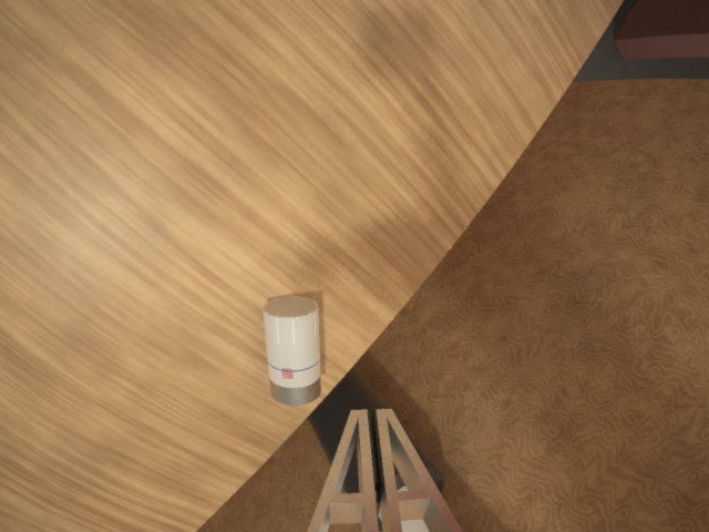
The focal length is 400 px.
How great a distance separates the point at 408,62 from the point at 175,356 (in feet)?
0.79

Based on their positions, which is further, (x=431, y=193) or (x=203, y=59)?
(x=431, y=193)

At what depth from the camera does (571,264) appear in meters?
0.42

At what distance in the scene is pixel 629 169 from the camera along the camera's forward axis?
0.42 meters

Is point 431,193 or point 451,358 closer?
point 431,193

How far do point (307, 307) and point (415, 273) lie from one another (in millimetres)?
89

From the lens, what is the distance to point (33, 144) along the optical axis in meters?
0.16

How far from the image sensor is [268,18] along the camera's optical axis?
19.6 centimetres

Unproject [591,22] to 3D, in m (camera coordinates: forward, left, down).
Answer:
(0.291, -0.235, -0.235)

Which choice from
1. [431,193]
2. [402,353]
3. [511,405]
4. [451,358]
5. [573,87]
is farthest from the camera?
[573,87]

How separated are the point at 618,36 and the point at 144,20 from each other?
173.9 cm

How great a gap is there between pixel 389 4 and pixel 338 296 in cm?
19.7

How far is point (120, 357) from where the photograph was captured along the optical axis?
21.4 cm

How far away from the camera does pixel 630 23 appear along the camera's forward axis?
114.7cm

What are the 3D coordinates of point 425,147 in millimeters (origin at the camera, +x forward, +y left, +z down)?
(257, -49, -79)

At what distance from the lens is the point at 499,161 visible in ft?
0.93

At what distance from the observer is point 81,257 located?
0.19 meters
